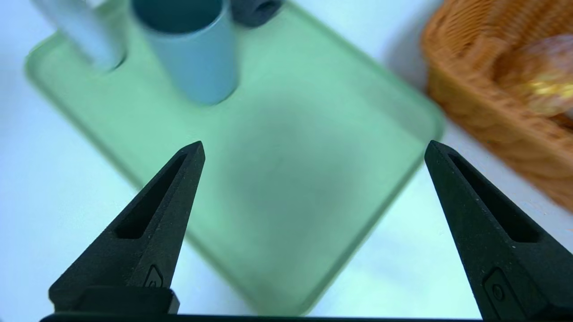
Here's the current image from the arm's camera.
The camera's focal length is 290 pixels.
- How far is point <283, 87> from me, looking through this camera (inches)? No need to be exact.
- About 12 in
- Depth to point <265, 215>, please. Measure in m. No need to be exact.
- About 0.27 m
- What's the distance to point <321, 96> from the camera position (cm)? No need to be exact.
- About 31 cm
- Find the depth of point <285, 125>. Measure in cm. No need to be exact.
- About 30 cm
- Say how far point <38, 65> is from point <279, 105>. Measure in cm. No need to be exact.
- About 26 cm
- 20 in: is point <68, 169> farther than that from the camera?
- No
